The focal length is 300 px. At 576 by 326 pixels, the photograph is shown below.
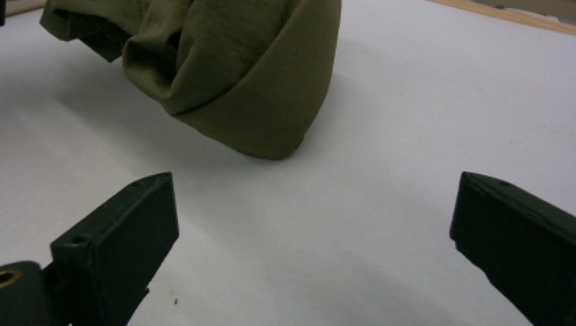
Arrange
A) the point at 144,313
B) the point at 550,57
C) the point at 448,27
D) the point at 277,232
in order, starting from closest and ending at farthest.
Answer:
the point at 144,313
the point at 277,232
the point at 550,57
the point at 448,27

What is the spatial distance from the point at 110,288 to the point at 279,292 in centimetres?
7.6

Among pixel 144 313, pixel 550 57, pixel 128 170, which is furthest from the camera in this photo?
pixel 550 57

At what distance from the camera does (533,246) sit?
0.066 m

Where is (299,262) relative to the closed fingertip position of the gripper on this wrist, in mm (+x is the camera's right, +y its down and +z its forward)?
(-3, 38, 19)

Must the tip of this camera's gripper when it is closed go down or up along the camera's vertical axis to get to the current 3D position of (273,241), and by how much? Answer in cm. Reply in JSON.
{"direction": "down", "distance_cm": 3.0}

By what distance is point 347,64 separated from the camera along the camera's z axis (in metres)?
0.246

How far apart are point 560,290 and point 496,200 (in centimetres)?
2.2

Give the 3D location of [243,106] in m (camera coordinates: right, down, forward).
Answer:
(-0.021, -0.027, 0.140)

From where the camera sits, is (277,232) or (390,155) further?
(390,155)

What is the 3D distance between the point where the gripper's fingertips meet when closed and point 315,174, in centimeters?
5.4

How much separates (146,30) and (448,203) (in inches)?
7.06

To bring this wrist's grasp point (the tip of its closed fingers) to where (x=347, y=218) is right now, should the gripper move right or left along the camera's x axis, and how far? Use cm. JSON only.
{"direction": "right", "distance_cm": 2.1}

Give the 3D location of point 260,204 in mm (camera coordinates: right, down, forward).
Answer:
(-14, 21, 152)

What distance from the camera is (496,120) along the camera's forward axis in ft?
0.649

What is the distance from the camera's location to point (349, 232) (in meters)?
0.141

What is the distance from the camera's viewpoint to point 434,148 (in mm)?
180

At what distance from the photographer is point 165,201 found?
8.3cm

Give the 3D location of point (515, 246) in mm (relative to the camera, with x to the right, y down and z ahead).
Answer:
(54, 20, 70)

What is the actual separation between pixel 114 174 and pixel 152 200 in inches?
4.26

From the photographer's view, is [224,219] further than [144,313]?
Yes

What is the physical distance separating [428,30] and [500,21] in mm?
85

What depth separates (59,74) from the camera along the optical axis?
0.236 metres

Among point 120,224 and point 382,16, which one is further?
point 382,16

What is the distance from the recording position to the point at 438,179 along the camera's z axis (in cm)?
16.3

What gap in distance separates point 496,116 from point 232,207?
7.33 inches

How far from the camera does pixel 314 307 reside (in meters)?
0.119
